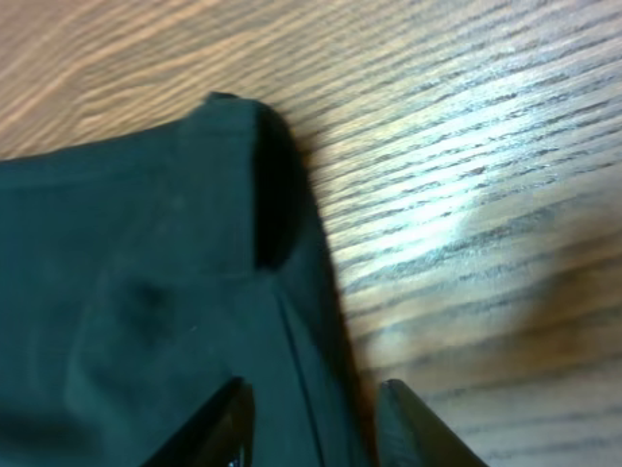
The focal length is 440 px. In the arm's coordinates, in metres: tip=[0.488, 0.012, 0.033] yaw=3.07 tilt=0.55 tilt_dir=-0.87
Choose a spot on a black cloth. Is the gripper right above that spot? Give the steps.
Black cloth: at (108, 278)
Spot straight below the gripper: (364, 352)
Gap right in the image ≈ -0.103 m
Gap up in the image ≈ 0.017 m
Image right, in the arm's axes = (cos(yaw), sin(yaw)) = (cos(3.07), sin(3.07)) = (-0.997, 0.072)
Image up, in the arm's axes = (-sin(yaw), cos(yaw)) = (-0.072, -0.997)
Move = gap right * image right + gap up * image up = -0.103 * (-0.997, 0.072) + 0.017 * (-0.072, -0.997) = (0.101, -0.024) m
New position = tip + move = (0.488, 0.012) + (0.101, -0.024) = (0.589, -0.012) m
Distance to move = sqrt(0.101^2 + (-0.024)^2) = 0.104 m
Lined up (within 0.02 m)? 0.104 >= 0.02, so no
